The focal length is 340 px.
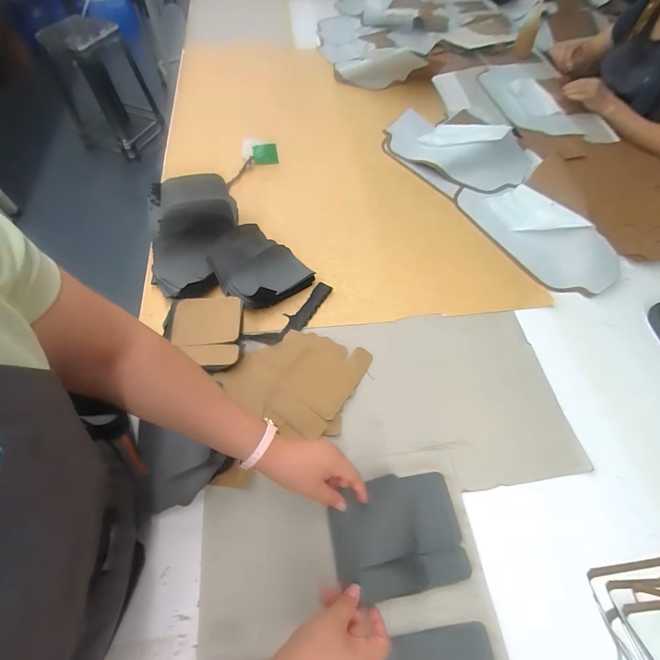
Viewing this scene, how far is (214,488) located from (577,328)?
696 mm

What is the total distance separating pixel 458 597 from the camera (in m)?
0.438

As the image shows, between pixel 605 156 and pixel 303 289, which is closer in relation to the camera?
pixel 303 289

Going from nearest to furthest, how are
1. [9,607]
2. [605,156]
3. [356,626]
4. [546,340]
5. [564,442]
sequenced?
1. [9,607]
2. [356,626]
3. [564,442]
4. [546,340]
5. [605,156]

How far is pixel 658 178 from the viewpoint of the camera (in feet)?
2.735

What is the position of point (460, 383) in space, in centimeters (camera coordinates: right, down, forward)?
(22.7, 9.4, 59.2)

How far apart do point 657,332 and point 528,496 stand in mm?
441

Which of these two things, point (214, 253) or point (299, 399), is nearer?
point (299, 399)

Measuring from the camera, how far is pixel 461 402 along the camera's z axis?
573 millimetres

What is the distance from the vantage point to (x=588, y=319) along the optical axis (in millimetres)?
661

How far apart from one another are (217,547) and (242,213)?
2.087 feet

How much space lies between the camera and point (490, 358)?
0.616 meters

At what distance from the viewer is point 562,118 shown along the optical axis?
3.297ft

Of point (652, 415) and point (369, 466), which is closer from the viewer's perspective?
point (369, 466)

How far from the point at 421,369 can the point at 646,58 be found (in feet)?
4.225

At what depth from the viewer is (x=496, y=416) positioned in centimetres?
56.8

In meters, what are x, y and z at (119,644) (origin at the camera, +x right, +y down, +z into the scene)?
(-0.241, 0.360, 0.389)

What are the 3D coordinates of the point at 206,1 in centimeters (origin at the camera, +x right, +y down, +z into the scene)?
(-53.5, -142.7, 147.3)

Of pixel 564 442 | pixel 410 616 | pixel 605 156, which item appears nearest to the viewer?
pixel 410 616

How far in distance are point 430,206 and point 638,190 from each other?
1.653ft

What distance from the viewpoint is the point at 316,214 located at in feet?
2.648

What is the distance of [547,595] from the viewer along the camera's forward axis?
0.453 m

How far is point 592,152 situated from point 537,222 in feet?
1.174
